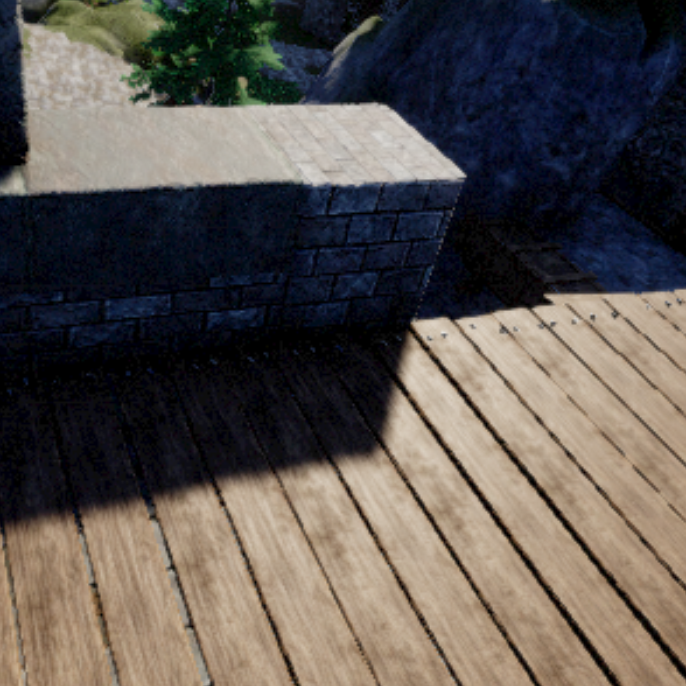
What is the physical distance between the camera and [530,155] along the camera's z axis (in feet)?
50.0

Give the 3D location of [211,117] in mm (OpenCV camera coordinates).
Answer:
(-762, -1247, 4190)

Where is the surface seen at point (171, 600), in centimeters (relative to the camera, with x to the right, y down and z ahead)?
(-70, 105, 290)

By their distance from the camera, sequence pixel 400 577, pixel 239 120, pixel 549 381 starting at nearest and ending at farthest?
pixel 400 577, pixel 239 120, pixel 549 381

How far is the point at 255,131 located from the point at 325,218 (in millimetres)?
649

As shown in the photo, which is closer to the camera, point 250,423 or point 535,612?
point 535,612

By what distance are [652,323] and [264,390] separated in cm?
288

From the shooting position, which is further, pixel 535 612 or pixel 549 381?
pixel 549 381

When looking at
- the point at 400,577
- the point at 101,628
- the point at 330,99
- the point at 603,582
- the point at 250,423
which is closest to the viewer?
the point at 101,628

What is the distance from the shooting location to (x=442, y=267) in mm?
16211

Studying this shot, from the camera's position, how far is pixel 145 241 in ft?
11.8

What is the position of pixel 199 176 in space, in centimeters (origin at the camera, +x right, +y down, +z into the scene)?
(-72, -80, 362)

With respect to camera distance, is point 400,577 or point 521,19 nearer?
point 400,577

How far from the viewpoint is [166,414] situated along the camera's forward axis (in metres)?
3.72

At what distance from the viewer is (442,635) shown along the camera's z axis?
10.1 feet

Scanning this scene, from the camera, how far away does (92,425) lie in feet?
11.6

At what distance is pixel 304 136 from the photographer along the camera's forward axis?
4.30m

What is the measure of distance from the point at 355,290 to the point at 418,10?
51.0ft

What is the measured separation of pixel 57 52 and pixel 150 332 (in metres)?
26.9

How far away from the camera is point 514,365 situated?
15.5 ft

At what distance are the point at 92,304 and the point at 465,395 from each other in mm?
2141

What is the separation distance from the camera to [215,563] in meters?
3.09

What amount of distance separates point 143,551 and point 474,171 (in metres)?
13.8
